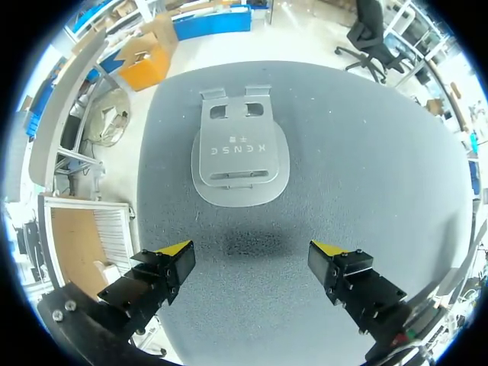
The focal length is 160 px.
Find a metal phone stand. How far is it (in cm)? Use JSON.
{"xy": [240, 181], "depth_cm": 11.5}
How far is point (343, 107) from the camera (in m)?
0.15
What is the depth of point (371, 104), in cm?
15.1
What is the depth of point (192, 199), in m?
0.14
